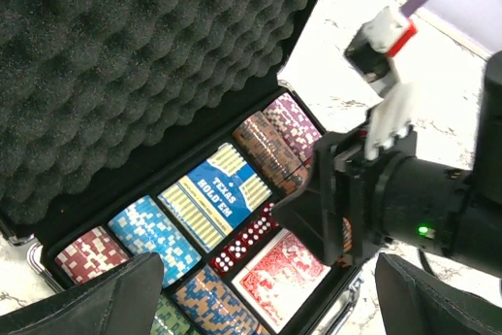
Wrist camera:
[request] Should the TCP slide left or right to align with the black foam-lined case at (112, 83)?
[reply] Confirmed: left.
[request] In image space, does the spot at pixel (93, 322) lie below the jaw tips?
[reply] Yes.
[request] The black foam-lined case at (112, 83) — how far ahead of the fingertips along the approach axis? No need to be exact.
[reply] 13cm.
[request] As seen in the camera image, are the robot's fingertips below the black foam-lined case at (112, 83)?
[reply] Yes.
